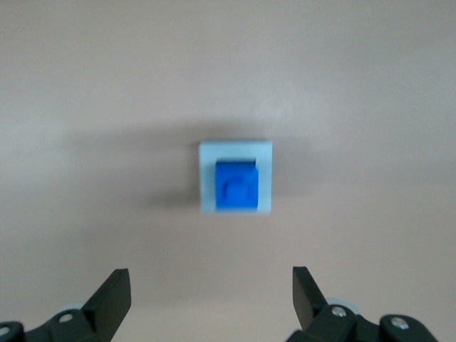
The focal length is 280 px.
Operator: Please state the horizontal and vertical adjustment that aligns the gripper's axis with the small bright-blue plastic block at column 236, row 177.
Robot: About 1.5 centimetres to the right and 2.5 centimetres up.
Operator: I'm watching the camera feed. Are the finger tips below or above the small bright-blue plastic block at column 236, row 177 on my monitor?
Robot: The finger tips appear below the small bright-blue plastic block at column 236, row 177 in the shot.
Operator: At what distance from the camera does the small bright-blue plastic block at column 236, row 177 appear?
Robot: The small bright-blue plastic block at column 236, row 177 sits about 31.8 centimetres away.
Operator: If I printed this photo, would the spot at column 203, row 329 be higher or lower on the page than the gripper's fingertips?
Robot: The spot at column 203, row 329 is lower in the photo.
